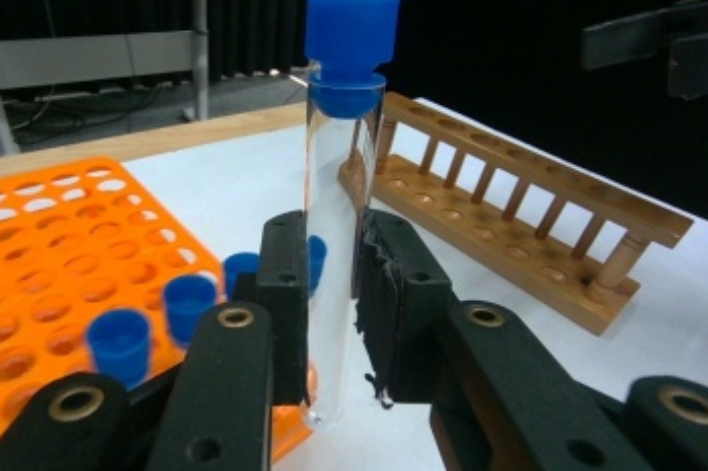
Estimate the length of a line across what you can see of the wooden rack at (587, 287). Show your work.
Physical span ≈ 9.1 cm
Opposite edges: (491, 268), (540, 155)
Span in the image = √((540 - 491)² + (268 - 155)²) = 123 px
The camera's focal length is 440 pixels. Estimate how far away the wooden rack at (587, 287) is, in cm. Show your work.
Depth = focal length × physical span / span in the image = 440 × 9.1 / 123 = 32.6 cm
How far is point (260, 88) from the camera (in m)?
2.384
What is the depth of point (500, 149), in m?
0.322
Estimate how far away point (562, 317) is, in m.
0.311
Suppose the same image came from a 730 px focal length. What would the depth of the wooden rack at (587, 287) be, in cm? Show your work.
Depth = focal length × physical span / span in the image = 730 × 9.1 / 123 = 54.0 cm
